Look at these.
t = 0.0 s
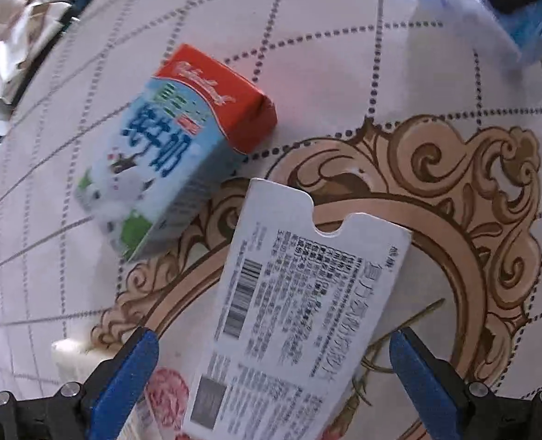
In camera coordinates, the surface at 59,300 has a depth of 26 cm.
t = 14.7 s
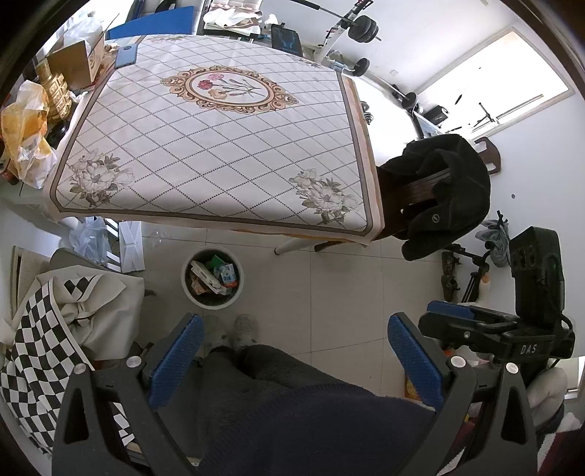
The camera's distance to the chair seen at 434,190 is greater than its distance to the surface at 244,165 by 45 cm.
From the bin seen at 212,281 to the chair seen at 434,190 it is 107 cm.
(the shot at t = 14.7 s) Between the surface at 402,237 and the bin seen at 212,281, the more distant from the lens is the surface at 402,237.
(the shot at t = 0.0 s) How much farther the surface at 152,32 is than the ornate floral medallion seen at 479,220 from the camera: 8 cm.
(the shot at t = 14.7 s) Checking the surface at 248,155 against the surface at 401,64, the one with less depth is the surface at 248,155.
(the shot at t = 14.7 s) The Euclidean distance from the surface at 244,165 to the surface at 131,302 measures 53 cm.
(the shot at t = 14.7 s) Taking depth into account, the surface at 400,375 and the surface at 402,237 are 111 cm apart.
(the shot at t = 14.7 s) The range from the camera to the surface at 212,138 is 46 cm.
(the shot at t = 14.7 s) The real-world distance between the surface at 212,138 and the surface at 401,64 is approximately 294 cm.
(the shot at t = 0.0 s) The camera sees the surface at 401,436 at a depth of 15 cm.
